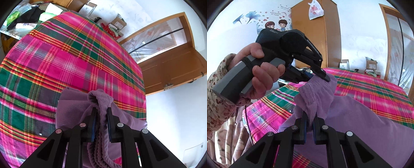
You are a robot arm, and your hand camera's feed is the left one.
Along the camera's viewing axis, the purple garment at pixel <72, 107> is 15.4cm out.
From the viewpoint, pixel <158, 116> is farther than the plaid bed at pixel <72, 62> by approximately 90.6cm.
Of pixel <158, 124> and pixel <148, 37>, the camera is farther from pixel <148, 37>.
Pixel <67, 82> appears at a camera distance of 19.3cm.
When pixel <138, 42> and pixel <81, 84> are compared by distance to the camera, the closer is pixel <81, 84>.
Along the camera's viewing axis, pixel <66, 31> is 22.0cm out.
